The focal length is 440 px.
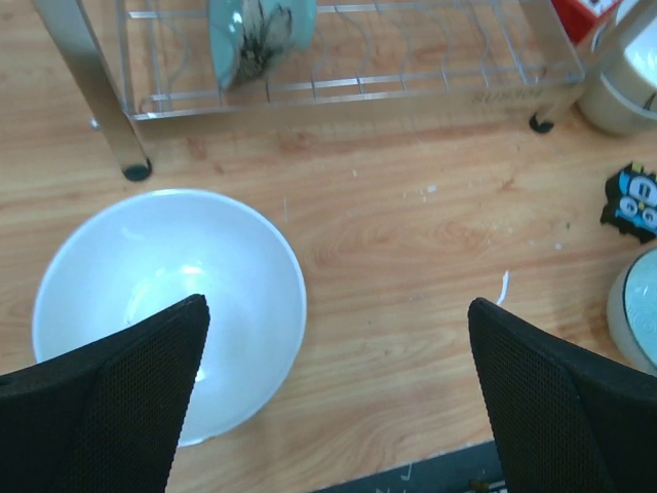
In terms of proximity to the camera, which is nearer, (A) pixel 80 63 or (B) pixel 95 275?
(A) pixel 80 63

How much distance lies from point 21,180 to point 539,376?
0.394 meters

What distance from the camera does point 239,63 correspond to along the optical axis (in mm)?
296

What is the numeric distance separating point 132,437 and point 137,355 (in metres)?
0.018

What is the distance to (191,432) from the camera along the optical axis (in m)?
0.245

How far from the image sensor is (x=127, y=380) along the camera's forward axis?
95 mm

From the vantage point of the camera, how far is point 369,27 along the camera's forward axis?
0.453 metres

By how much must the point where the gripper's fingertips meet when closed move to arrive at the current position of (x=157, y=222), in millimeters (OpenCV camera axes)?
(-116, -36, 148)

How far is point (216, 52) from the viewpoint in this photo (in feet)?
1.199

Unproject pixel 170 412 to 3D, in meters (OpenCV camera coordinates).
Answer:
(-0.042, 0.044, 0.118)

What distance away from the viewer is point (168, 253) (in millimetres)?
318

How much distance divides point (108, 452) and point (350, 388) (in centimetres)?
25.7

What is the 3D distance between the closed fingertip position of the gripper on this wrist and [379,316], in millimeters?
207

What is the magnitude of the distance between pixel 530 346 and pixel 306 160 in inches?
12.37

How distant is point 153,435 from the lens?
0.107 m

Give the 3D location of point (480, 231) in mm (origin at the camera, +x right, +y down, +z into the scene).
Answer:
(135, -13, 388)

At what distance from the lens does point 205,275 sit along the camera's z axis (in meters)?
0.334

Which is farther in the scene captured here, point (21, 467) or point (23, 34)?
point (23, 34)

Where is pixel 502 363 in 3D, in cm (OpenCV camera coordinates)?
(4.7, 3.1, 11.7)

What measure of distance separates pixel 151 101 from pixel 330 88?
16.1cm

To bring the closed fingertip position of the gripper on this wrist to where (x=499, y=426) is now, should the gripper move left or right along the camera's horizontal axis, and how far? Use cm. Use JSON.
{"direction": "right", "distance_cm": 4.4}

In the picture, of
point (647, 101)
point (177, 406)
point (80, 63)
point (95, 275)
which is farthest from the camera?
point (647, 101)

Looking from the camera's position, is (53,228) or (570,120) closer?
(53,228)

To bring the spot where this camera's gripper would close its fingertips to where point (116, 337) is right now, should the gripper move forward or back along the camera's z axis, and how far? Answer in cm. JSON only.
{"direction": "back", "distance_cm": 4.4}

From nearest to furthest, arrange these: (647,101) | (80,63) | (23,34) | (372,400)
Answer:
(80,63)
(372,400)
(647,101)
(23,34)

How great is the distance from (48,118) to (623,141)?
1.777 ft

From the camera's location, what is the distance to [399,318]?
352mm
